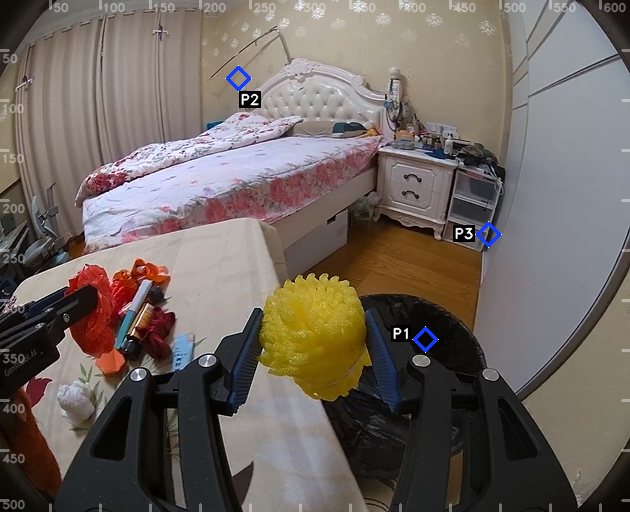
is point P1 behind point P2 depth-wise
No.
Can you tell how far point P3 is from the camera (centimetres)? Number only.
135.6
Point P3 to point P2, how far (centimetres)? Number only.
308.5
